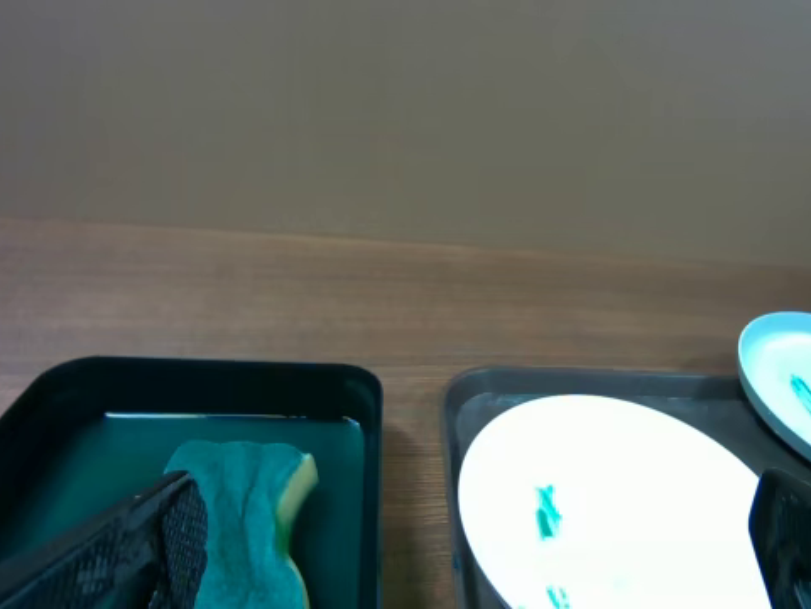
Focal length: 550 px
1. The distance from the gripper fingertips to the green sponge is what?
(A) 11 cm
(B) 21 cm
B
